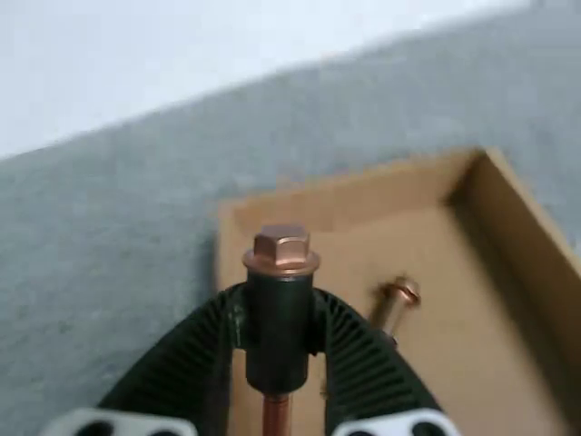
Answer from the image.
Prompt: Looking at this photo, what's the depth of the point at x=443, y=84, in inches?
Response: Around 14 inches.

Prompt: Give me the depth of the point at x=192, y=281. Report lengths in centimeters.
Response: Around 26 centimeters.

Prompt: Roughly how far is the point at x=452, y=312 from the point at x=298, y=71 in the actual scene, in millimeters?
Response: Around 295 millimeters.

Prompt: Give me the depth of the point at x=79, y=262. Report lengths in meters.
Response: Around 0.29 meters.

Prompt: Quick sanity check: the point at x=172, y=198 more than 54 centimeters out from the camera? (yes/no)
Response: No.

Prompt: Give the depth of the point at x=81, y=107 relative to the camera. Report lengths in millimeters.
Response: Around 381 millimeters.

